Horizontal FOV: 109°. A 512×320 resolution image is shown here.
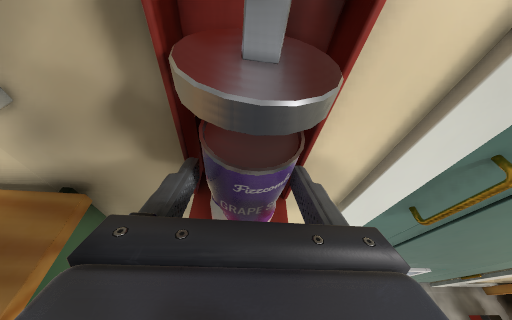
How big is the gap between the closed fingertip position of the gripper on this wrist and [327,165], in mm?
125

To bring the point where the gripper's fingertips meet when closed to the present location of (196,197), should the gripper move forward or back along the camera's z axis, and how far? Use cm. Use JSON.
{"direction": "forward", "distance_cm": 4.9}

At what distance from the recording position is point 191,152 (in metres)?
0.174

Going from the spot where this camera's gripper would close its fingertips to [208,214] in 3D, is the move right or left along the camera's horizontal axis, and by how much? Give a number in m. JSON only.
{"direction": "left", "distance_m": 0.043}

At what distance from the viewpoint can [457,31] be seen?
0.126 metres

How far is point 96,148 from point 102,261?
21.5 cm

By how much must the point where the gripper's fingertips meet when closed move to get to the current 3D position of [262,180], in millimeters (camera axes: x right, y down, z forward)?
(12, 1, -61)

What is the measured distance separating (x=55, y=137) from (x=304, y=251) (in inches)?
10.90

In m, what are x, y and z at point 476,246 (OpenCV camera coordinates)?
(0.598, 0.234, 0.499)

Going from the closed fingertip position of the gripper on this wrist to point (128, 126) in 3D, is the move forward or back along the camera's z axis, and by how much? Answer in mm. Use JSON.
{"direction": "forward", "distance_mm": 25}

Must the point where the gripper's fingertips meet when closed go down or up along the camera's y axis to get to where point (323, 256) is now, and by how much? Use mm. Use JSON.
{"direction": "down", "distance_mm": 23}

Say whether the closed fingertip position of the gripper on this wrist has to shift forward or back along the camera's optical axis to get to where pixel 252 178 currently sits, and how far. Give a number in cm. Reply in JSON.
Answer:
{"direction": "back", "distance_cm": 6.4}

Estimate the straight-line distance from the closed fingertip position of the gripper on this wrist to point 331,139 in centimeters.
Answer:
10.5

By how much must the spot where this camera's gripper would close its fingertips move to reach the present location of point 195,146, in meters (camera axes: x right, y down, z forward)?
(-0.053, -0.024, 0.025)

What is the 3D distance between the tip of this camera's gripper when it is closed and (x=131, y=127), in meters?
0.130

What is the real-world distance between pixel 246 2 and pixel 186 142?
0.115 meters

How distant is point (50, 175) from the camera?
25.3cm

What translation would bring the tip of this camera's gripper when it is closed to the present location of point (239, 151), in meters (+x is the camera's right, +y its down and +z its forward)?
(-0.001, -0.015, -0.058)

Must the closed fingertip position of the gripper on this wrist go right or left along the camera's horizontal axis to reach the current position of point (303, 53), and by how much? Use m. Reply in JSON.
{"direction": "right", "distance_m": 0.032}

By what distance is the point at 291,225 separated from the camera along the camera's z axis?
0.248 ft
